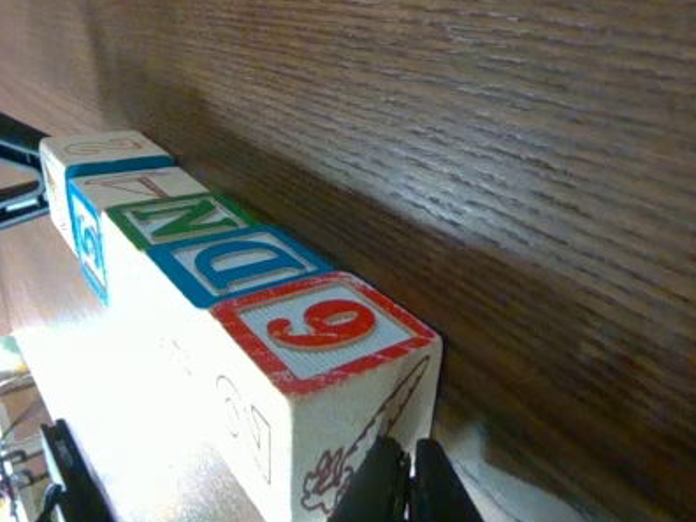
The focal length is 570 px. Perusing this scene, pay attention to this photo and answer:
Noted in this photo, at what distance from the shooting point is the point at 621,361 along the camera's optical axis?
0.070 meters

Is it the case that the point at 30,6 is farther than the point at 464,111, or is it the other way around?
the point at 30,6

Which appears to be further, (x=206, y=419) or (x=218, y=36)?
(x=218, y=36)

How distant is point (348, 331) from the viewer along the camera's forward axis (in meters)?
0.097

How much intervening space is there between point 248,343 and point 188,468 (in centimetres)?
18.3

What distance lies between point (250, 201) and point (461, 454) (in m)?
0.081

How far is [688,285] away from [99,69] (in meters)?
0.227

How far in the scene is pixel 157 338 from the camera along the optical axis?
128 mm

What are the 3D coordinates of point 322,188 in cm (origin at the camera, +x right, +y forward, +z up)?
(-0.5, 11.8, 1.5)

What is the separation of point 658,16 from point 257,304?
0.247 feet

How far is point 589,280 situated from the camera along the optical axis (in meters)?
0.071

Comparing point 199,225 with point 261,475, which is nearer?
point 261,475

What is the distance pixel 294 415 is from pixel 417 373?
24mm

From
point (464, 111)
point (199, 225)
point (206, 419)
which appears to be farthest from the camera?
point (199, 225)

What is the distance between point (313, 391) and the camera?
8.3cm

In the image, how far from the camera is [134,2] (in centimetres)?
18.3

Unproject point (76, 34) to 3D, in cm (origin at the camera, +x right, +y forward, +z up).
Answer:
(-11.1, 24.5, 9.4)

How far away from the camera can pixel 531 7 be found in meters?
0.070

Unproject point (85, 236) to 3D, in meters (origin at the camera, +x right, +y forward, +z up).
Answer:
(-0.071, 0.161, 0.007)

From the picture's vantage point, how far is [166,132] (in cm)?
18.5

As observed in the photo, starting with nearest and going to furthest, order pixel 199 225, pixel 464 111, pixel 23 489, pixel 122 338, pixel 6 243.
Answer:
pixel 464 111
pixel 199 225
pixel 122 338
pixel 6 243
pixel 23 489

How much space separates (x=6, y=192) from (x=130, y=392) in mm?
138

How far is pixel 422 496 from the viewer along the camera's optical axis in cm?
7.1
